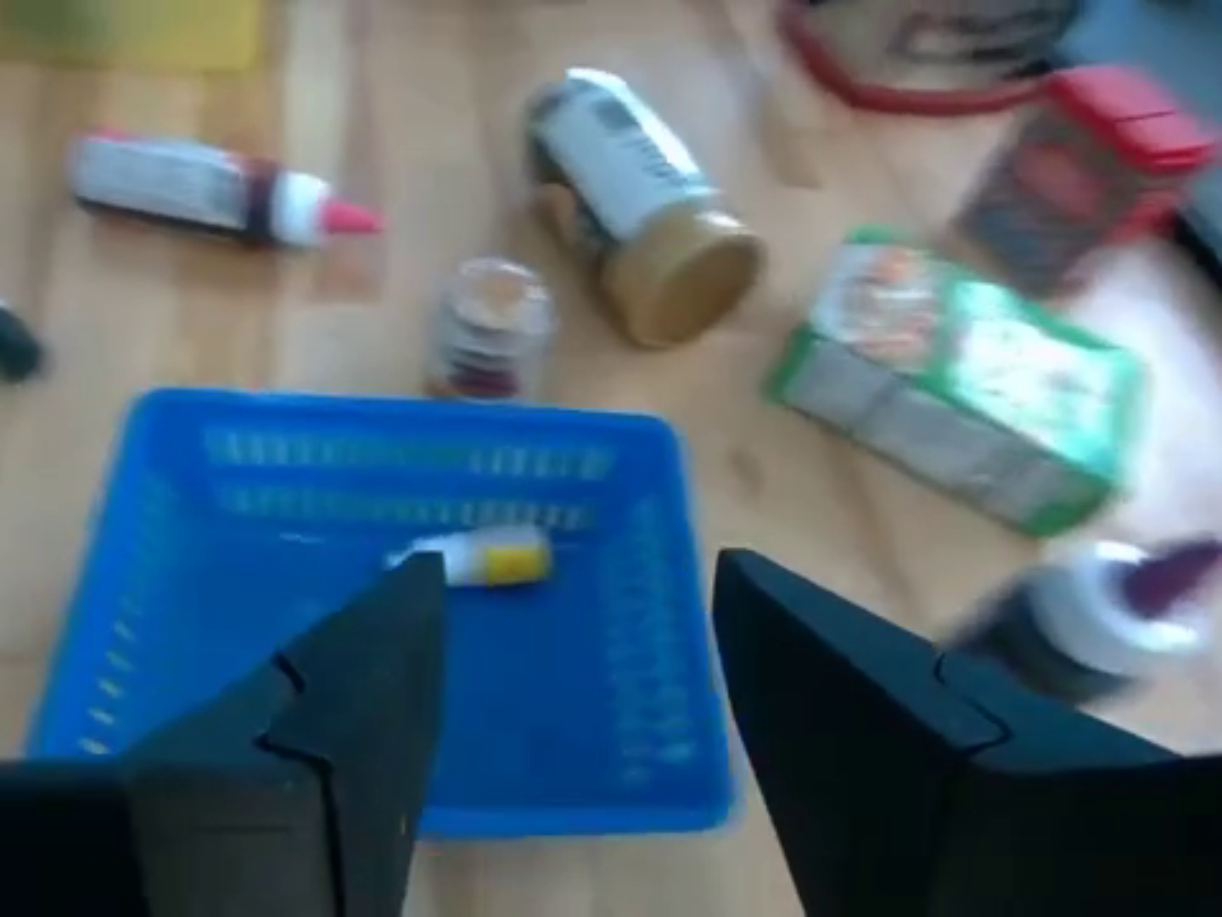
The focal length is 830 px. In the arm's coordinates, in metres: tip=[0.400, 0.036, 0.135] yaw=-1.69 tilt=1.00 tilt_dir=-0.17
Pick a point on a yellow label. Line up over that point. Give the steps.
Yellow label: pixel (515, 564)
Where the gripper would land: (520, 843)
Error right in the picture ≈ -0.002 m
Error up in the picture ≈ 0.077 m
Picture right, in the arm's axes = (cos(yaw), sin(yaw)) = (cos(-1.69), sin(-1.69)) = (-0.119, -0.993)
Picture up, in the arm's axes = (-sin(yaw), cos(yaw)) = (0.993, -0.119)
Move = error right * picture right + error up * picture up = -0.002 * (-0.119, -0.993) + 0.077 * (0.993, -0.119) = (0.077, -0.007) m
Goal = tip + move = (0.400, 0.036) + (0.077, -0.007) = (0.477, 0.029) m
Length of the move = sqrt(0.077^2 + (-0.007)^2) = 0.077 m
Lined up before the move (within 0.02 m)? 0.077 >= 0.02, so no
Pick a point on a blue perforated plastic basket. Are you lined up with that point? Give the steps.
Blue perforated plastic basket: pixel (273, 487)
Where the gripper would land: (520, 843)
Error right in the picture ≈ -0.078 m
Error up in the picture ≈ 0.092 m
Picture right, in the arm's axes = (cos(yaw), sin(yaw)) = (cos(-1.69), sin(-1.69)) = (-0.119, -0.993)
Picture up, in the arm's axes = (-sin(yaw), cos(yaw)) = (0.993, -0.119)
Move = error right * picture right + error up * picture up = -0.078 * (-0.119, -0.993) + 0.092 * (0.993, -0.119) = (0.101, 0.067) m
Goal = tip + move = (0.400, 0.036) + (0.101, 0.067) = (0.501, 0.103) m
Length of the move = sqrt(0.101^2 + 0.067^2) = 0.121 m
Lined up (within 0.02 m)? 0.121 >= 0.02, so no
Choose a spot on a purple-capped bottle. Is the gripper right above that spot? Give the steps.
Purple-capped bottle: pixel (1098, 615)
Where the gripper would land: (520, 843)
Error right in the picture ≈ 0.122 m
Error up in the picture ≈ 0.030 m
Picture right, in the arm's axes = (cos(yaw), sin(yaw)) = (cos(-1.69), sin(-1.69)) = (-0.119, -0.993)
Picture up, in the arm's axes = (-sin(yaw), cos(yaw)) = (0.993, -0.119)
Move = error right * picture right + error up * picture up = 0.122 * (-0.119, -0.993) + 0.030 * (0.993, -0.119) = (0.015, -0.125) m
Goal = tip + move = (0.400, 0.036) + (0.015, -0.125) = (0.415, -0.089) m
Length of the move = sqrt(0.015^2 + (-0.125)^2) = 0.126 m
Lined up (within 0.02 m)? 0.126 >= 0.02, so no
